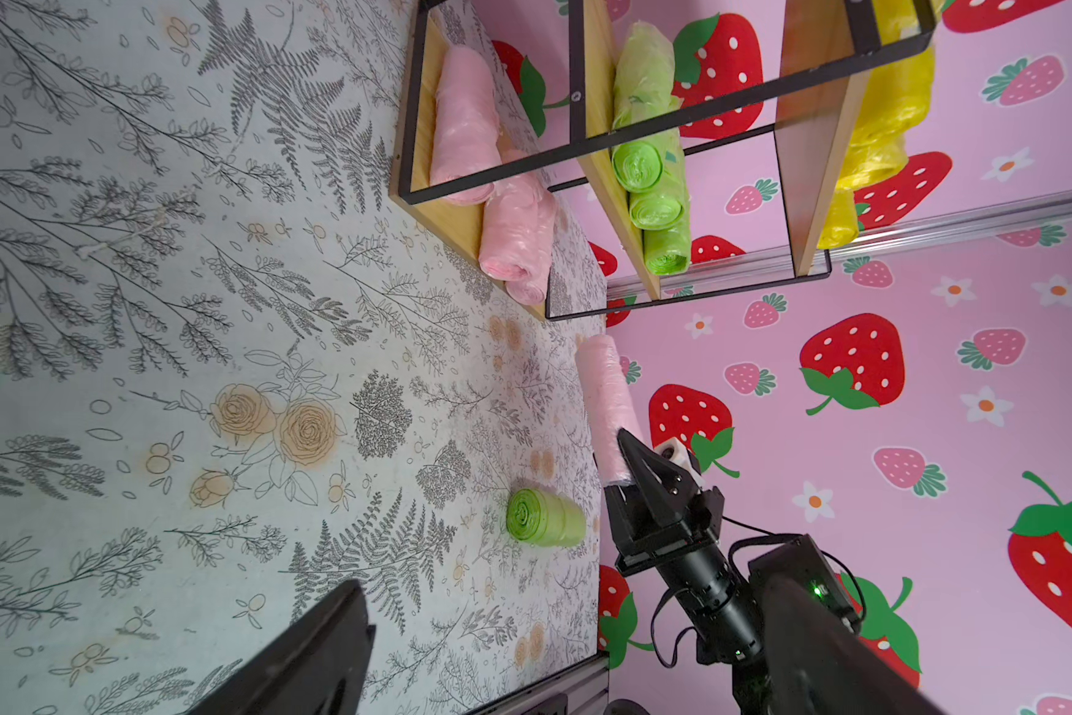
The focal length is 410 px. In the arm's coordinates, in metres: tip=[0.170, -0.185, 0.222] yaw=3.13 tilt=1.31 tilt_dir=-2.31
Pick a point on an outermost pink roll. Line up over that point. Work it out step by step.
Outermost pink roll: pixel (463, 133)
Going straight down, the gripper lands at: (98, 561)
Error right in the image ≈ 0.124 m
Error up in the image ≈ 0.313 m
Image right, in the arm's axes = (cos(yaw), sin(yaw)) = (cos(3.13), sin(3.13)) = (-1.000, 0.012)
Image up, in the arm's axes = (-sin(yaw), cos(yaw)) = (-0.012, -1.000)
Move = error right × image right + error up × image up = 0.124 × (-1.000, 0.012) + 0.313 × (-0.012, -1.000) = (-0.128, -0.312) m
New position = tip + move = (0.170, -0.185) + (-0.128, -0.312) = (0.042, -0.497) m
Length of the move = √((-0.128)² + (-0.312)²) = 0.337 m
Lined up before moving (within 0.02 m)? 0.337 ≥ 0.02, so no
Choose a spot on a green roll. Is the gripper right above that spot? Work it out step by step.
Green roll: pixel (545, 519)
Going straight down, the gripper lands at: (98, 561)
Error right in the image ≈ 0.331 m
Error up in the image ≈ 0.013 m
Image right, in the arm's axes = (cos(yaw), sin(yaw)) = (cos(3.13), sin(3.13)) = (-1.000, 0.012)
Image up, in the arm's axes = (-sin(yaw), cos(yaw)) = (-0.012, -1.000)
Move = error right × image right + error up × image up = 0.331 × (-1.000, 0.012) + 0.013 × (-0.012, -1.000) = (-0.331, -0.009) m
New position = tip + move = (0.170, -0.185) + (-0.331, -0.009) = (-0.161, -0.194) m
Length of the move = √((-0.331)² + (-0.009)²) = 0.331 m
Lined up (within 0.02 m)? 0.331 ≥ 0.02, so no
